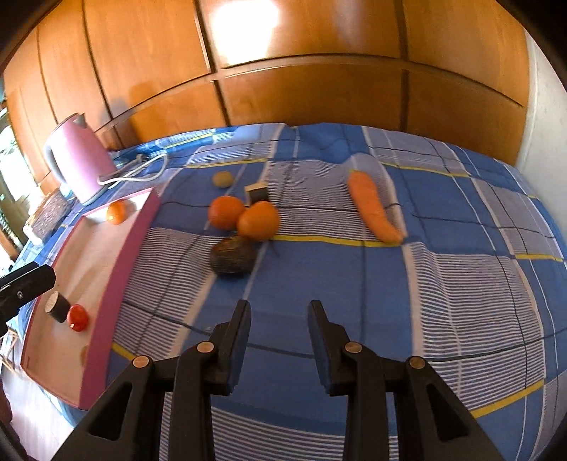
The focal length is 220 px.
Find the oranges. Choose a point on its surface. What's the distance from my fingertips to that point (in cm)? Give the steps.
Where the fingertips would meet: pixel (280, 307), depth ≈ 12.9 cm
Oranges: pixel (244, 216), depth ≈ 20.3 cm
Forward = object depth − fingertip depth = 20.3 − 12.9 = 7.4 cm
Right of the fingertips ≈ -3.3 cm
Down from the fingertips ≈ -6.6 cm
Distance = √(forward² + right² + down²) = √(7.4² + (-3.3)² + (-6.6)²) = 10.5 cm
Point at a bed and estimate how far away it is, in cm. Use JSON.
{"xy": [442, 283], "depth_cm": 14.9}
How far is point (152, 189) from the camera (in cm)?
27.5
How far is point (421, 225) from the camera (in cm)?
19.7
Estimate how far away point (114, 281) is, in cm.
17.4
